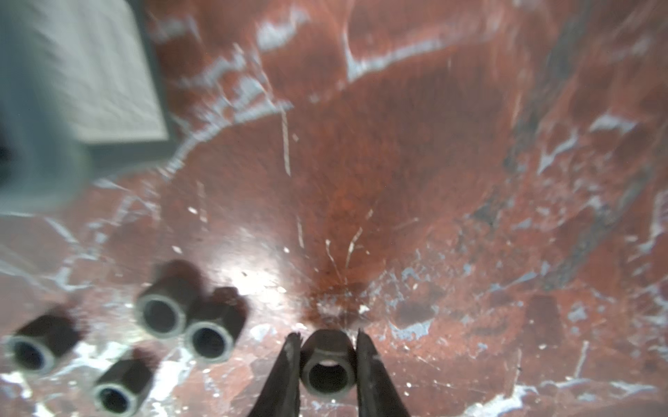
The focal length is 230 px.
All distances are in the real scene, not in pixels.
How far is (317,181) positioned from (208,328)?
75 millimetres

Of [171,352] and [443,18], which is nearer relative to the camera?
[443,18]

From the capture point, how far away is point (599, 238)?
93 mm

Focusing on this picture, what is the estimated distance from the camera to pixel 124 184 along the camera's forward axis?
0.306 ft

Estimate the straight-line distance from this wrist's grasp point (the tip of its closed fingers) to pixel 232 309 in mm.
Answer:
42

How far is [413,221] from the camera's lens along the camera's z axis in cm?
9.4

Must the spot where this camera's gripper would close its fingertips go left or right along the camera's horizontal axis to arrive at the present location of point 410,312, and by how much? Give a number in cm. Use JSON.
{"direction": "right", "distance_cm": 3.9}

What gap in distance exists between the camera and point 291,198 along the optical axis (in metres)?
0.093

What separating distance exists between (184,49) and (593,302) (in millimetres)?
186

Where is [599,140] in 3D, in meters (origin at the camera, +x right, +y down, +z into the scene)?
(0.098, -0.023, 0.084)

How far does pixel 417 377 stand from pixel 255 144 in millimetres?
125

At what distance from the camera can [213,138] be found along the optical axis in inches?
3.46

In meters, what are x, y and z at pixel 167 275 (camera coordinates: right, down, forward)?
(-0.069, 0.027, 0.104)

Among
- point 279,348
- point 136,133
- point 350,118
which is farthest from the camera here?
point 279,348

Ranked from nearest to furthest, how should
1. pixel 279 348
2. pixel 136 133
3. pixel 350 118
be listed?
1. pixel 136 133
2. pixel 350 118
3. pixel 279 348

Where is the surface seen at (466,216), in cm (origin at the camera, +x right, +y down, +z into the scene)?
(5.6, 0.2, 9.3)

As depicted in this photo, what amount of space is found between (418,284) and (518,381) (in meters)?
0.072

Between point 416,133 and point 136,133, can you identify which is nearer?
point 136,133

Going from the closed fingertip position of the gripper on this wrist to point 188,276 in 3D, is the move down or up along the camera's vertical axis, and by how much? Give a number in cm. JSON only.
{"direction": "up", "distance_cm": 2.3}

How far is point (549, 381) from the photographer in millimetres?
112

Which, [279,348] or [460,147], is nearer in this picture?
[460,147]

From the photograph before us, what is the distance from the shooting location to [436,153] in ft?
0.285

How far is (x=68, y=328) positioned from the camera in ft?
0.361

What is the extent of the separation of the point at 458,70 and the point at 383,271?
75 millimetres

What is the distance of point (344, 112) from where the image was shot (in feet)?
0.276

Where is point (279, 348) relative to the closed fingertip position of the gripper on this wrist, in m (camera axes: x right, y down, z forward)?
(-0.021, 0.011, 0.018)

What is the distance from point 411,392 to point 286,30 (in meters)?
0.156
